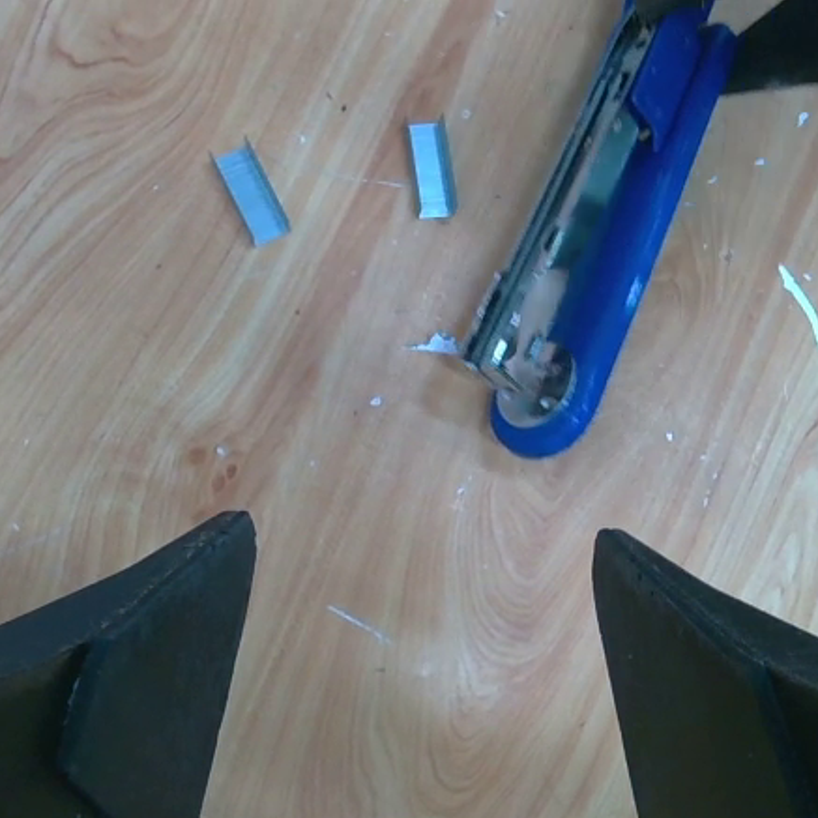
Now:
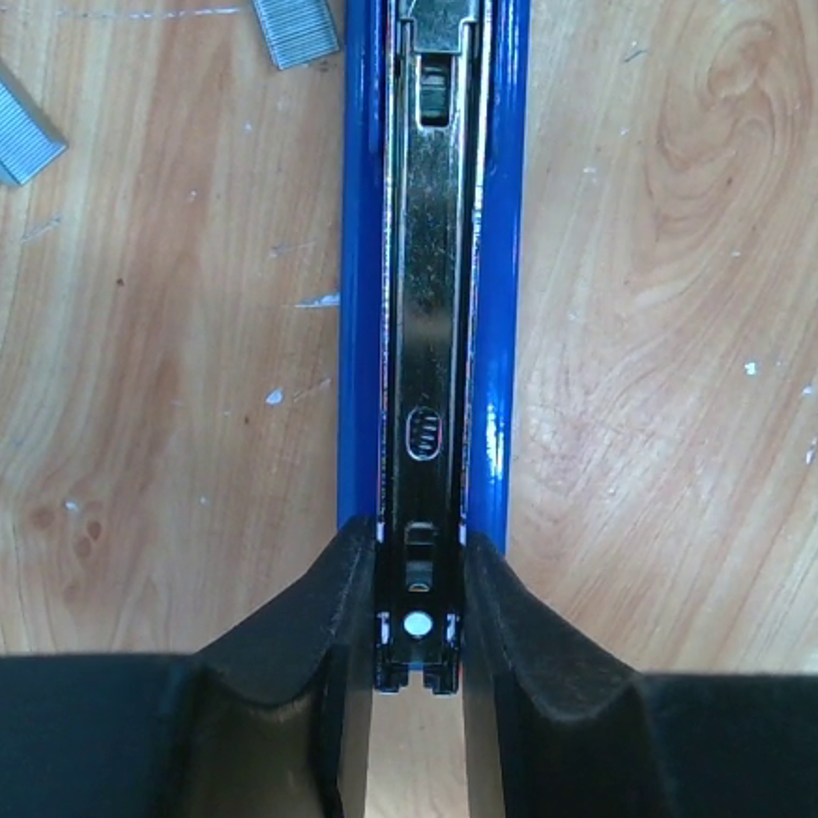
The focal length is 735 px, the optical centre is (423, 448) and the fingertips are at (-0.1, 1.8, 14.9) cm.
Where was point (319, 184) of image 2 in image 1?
[429, 279]
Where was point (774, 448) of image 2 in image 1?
[683, 493]
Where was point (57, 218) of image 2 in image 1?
[270, 268]
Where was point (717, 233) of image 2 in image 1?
[651, 353]
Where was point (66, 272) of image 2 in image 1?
[266, 300]
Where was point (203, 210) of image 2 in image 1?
[358, 281]
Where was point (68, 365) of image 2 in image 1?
[248, 357]
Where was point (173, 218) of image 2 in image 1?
[339, 282]
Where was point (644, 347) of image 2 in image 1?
[606, 412]
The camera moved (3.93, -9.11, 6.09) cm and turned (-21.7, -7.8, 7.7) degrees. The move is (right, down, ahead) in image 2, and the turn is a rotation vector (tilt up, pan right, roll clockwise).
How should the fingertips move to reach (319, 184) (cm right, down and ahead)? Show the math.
Match in image 1: (429, 279)
Lens distortion: small
Without the rotation = (429, 279) rotated by (21.7, 7.8, -7.7) degrees = (493, -70)
Shift in y = -70 - 184 = -254 px
Pixels from centre = -70 - 448 = -518 px
Depth = (focal length * move down - pixels from centre * move ahead) / shift = (735 * (-9.11) - (-518) * 6.09) / (-254) = (-6695.85 - (-3154.62)) / (-254) = -3541.23 / (-254) = 13.9 cm
Right of the camera = (x - centre x) * depth / focal length = (319 - 423) * 13.9 / 735 = -2.0 cm
Down from the camera = (y - centre y) * depth / focal length = (184 - 448) * 13.9 / 735 = -5.0 cm
From the fingertips = (right, down, depth) - fingertips = (-2.0, -5.0, 13.9) - (-0.1, 1.8, 14.9) = (-1.9, -6.8, -1.0) cm
Would closing now pinch that exact spot? no
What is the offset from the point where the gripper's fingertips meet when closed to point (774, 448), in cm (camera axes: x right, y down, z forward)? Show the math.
Match in image 1: (683, 493)
Lens distortion: small
Without the rotation = (683, 493) rotated by (21.7, 7.8, -7.7) degrees = (808, 152)
Shift in y = 152 - 448 = -296 px
Pixels from centre = 152 - 448 = -296 px
Depth = (focal length * move down - pixels from centre * move ahead) / shift = (735 * (-9.11) - (-296) * 6.09) / (-296) = (-6695.85 - (-1802.64)) / (-296) = -4893.21 / (-296) = 16.5 cm
Right of the camera = (x - centre x) * depth / focal length = (774 - 423) * 16.5 / 735 = 7.9 cm
Down from the camera = (y - centre y) * depth / focal length = (448 - 448) * 16.5 / 735 = 0.0 cm
From the fingertips = (right, down, depth) - fingertips = (7.9, 0.0, 16.5) - (-0.1, 1.8, 14.9) = (8.0, -1.8, 1.6) cm
Would closing now pinch that exact spot? no
